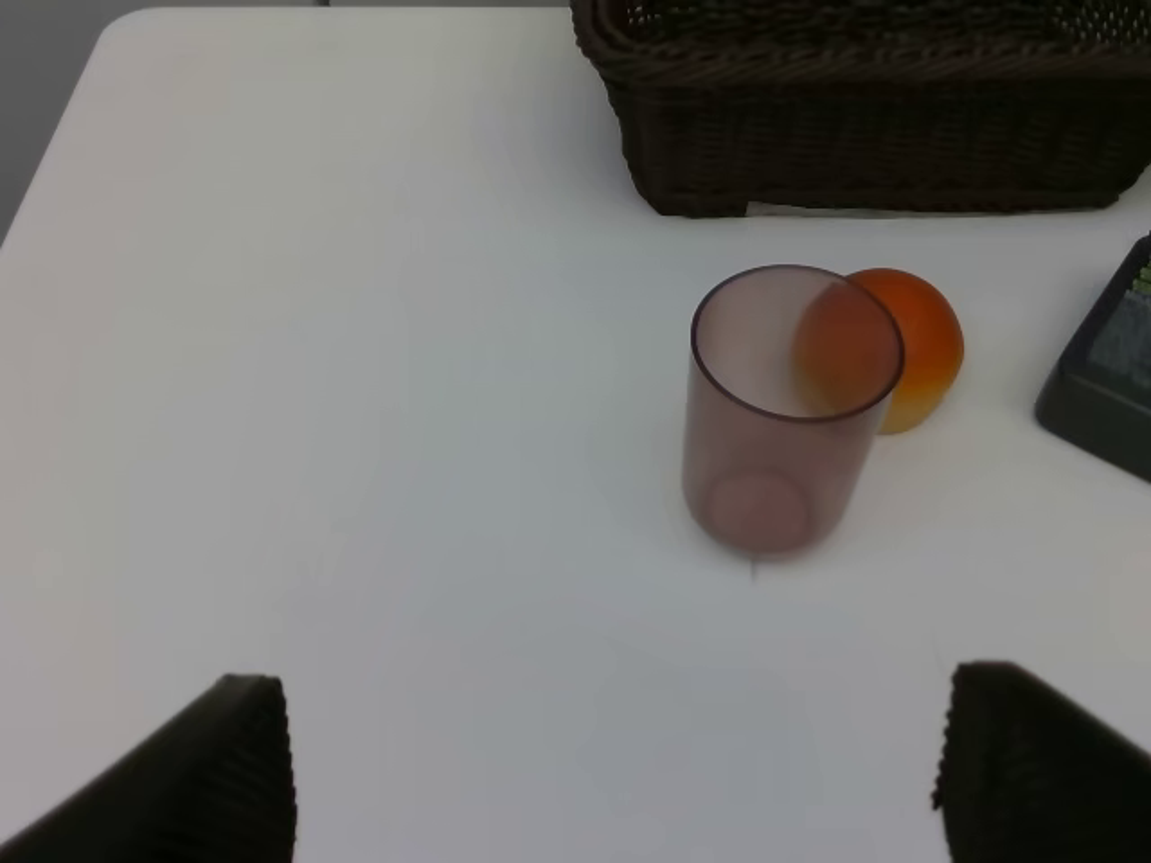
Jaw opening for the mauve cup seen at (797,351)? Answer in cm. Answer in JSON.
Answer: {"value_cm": 6.5}
